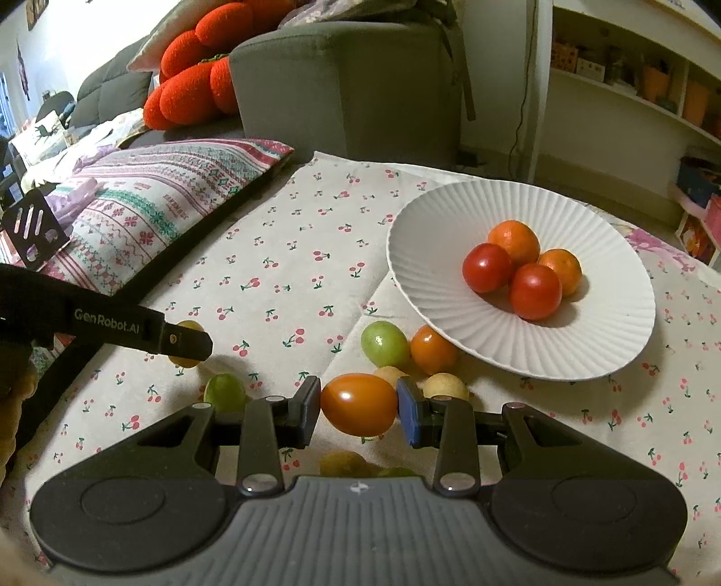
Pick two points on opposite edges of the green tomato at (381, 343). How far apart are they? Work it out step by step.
Actual span ≈ 3.0 cm
Opposite edges: (361, 343), (408, 343)
Span in pixels = 408 - 361 = 47 px
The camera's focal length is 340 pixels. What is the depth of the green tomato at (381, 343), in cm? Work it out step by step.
Depth = focal length × actual span / span in pixels = 340 × 3.0 / 47 = 21.7 cm
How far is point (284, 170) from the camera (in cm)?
42.7
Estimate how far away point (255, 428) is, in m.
0.078
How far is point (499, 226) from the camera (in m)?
0.241
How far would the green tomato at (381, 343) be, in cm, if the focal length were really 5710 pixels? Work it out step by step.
Depth = focal length × actual span / span in pixels = 5710 × 3.0 / 47 = 364.5 cm
